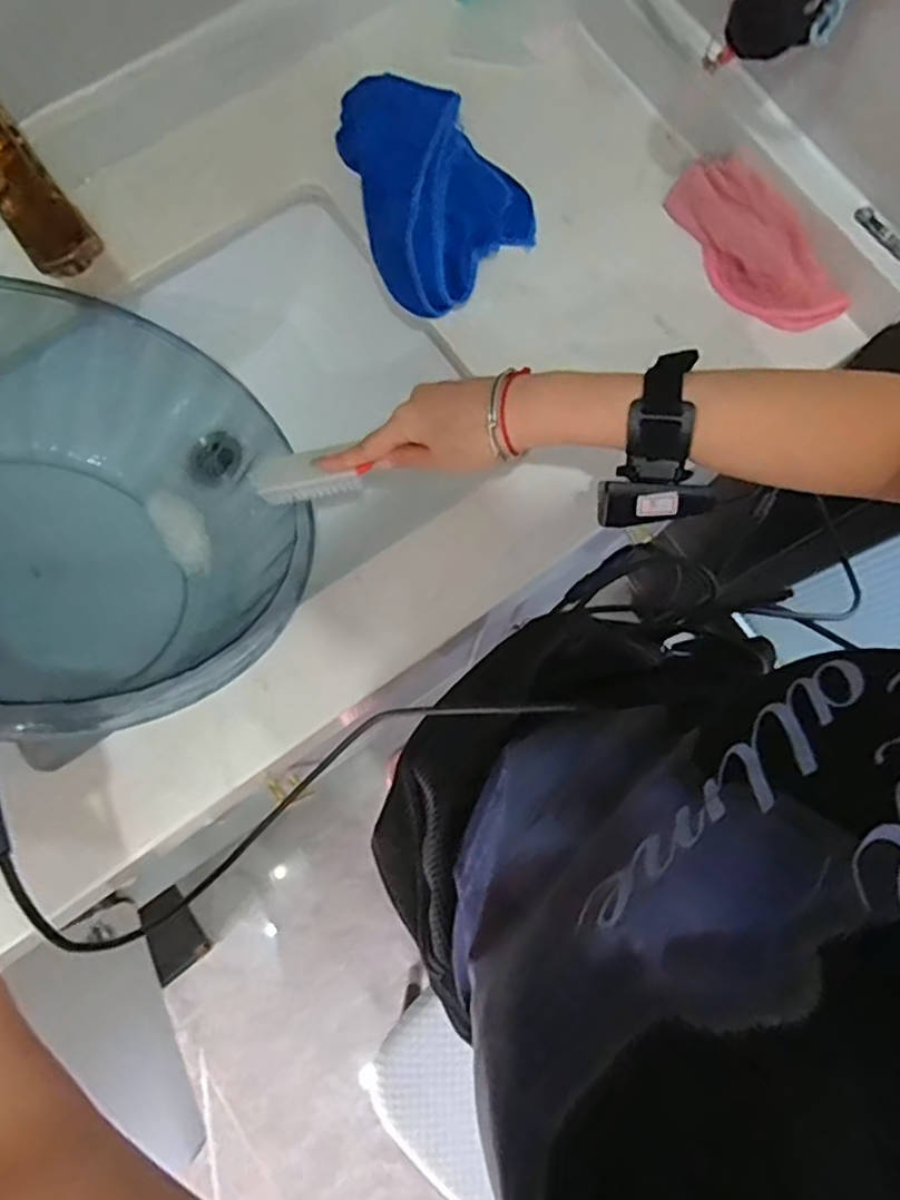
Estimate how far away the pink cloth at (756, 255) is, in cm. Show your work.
Edge pixels: (699, 161), (803, 331)
True size ~ 15.7 cm
Size in the image = sqrt((803 - 699)**2 + (331 - 161)**2) = 199 px
Focal length ~ 700 px
Depth = focal length * true size / size in the image = 700 * 15.7 / 199 = 55.2 cm
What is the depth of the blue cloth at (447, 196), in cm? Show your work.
Edge pixels: (344, 93), (476, 279)
True size ~ 18.0 cm
Size in the image = sqrt((476 - 344)**2 + (279 - 93)**2) = 228 px
Depth = focal length * true size / size in the image = 700 * 18.0 / 228 = 55.3 cm
